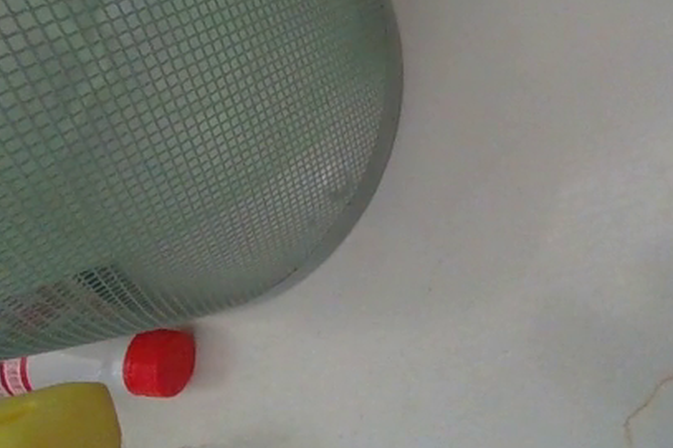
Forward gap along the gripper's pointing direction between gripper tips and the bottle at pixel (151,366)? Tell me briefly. Approximately 14.7 cm.
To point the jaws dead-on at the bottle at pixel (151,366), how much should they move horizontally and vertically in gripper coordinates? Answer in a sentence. Go 12.4 cm to the left and 12.6 cm down.
